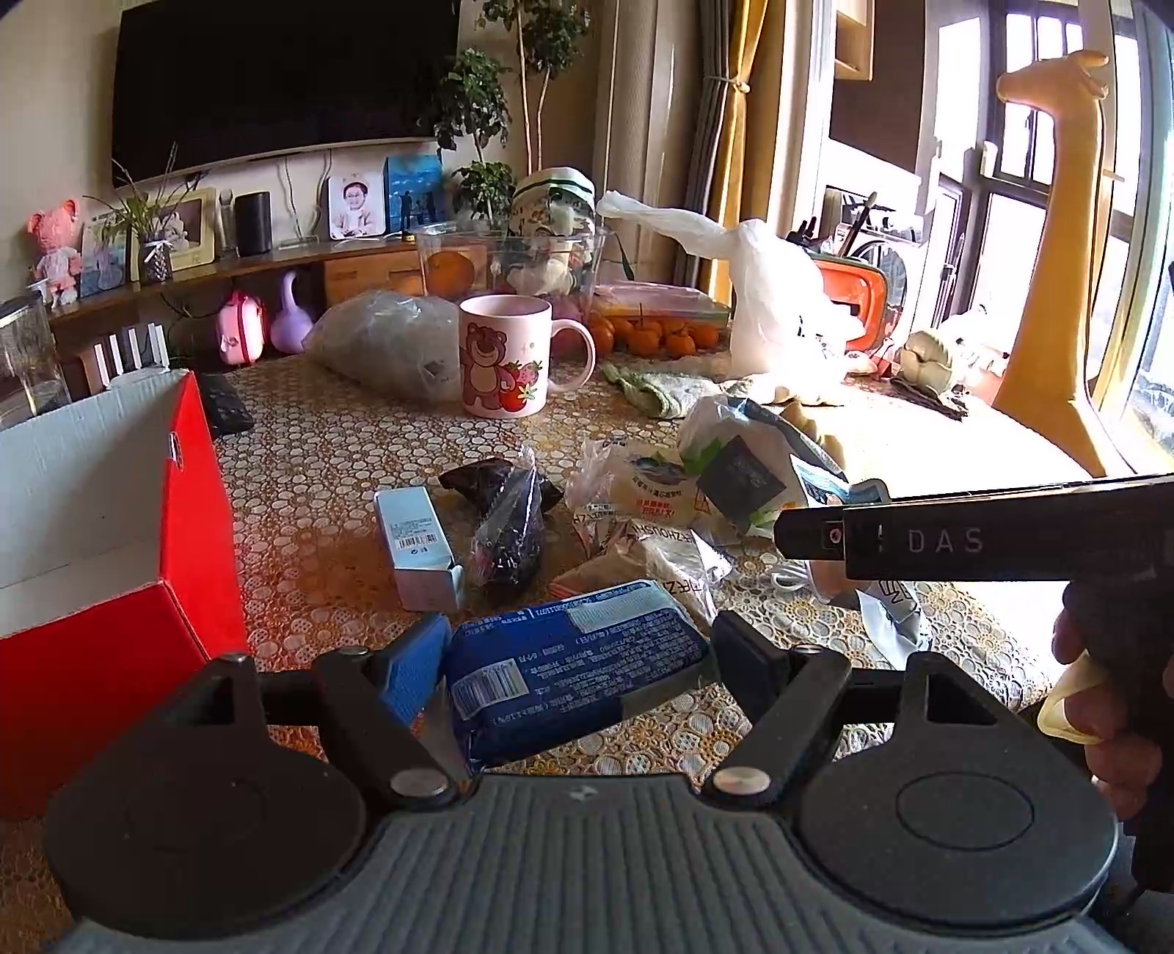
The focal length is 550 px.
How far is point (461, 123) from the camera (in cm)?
141.1
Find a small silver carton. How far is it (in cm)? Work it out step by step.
Location: (419, 547)
Edge pixels: (390, 559), (448, 543)
Span in the image = sqrt((448 - 390)^2 + (559 - 543)^2) = 60 px
Physical span ≈ 3.1 cm
Depth = focal length * physical span / span in the image = 550 * 3.1 / 60 = 28.4 cm
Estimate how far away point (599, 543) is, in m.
0.29
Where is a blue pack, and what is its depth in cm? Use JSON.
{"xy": [573, 676], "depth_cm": 13.3}
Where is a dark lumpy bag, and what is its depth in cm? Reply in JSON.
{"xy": [507, 533], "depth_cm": 27.4}
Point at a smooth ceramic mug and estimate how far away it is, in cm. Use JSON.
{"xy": [507, 357], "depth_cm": 44.6}
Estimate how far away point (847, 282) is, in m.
0.65
